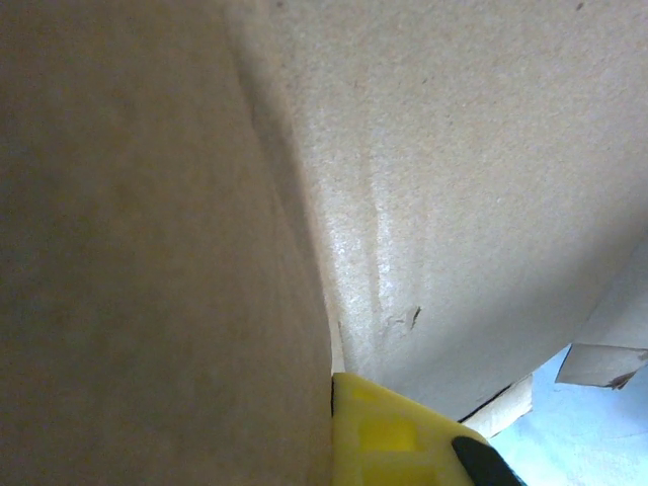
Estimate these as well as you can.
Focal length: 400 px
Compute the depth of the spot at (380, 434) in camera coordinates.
About 7.1 cm.
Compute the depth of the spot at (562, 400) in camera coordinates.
About 36.2 cm.
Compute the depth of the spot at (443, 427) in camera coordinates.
About 6.6 cm.
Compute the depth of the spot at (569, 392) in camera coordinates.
About 34.7 cm.
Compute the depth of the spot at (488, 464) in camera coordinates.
About 5.6 cm.
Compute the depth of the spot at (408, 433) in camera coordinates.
About 6.9 cm.
